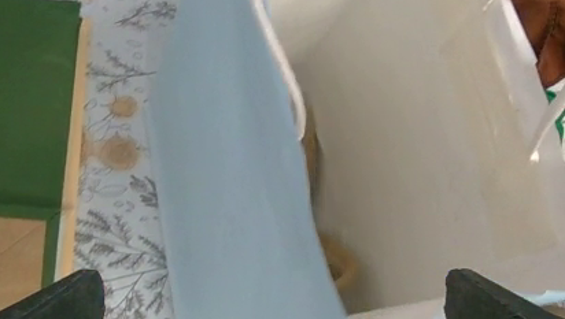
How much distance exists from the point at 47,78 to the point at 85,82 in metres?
0.033

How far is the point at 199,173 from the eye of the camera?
339mm

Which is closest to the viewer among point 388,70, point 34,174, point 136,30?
point 388,70

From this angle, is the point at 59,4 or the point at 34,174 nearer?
the point at 34,174

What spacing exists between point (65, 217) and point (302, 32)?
0.209 metres

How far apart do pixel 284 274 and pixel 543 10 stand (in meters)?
0.379

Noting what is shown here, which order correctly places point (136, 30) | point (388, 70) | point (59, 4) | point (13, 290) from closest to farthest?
point (388, 70)
point (13, 290)
point (59, 4)
point (136, 30)

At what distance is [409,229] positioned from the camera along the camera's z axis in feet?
1.136

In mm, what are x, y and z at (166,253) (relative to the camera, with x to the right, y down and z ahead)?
(-86, 70, 434)

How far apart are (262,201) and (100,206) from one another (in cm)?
23.1

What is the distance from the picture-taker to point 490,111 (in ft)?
0.911

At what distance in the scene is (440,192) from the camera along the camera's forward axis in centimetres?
31.8

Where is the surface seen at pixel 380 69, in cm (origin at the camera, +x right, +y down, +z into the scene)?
(5.9, -5.4, 36.1)

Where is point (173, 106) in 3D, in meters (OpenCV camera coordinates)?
(-0.072, -0.035, 0.397)

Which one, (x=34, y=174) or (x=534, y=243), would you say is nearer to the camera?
(x=534, y=243)

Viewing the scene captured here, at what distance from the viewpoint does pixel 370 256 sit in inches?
15.21

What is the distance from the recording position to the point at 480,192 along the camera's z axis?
0.289 meters

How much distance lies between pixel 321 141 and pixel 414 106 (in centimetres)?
12.3

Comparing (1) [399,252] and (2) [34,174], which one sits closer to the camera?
(1) [399,252]

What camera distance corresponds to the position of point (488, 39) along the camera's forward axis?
0.275m

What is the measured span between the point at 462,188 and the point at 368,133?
0.095 m

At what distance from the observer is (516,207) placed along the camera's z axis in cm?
26.6

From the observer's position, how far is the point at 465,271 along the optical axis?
0.140 metres
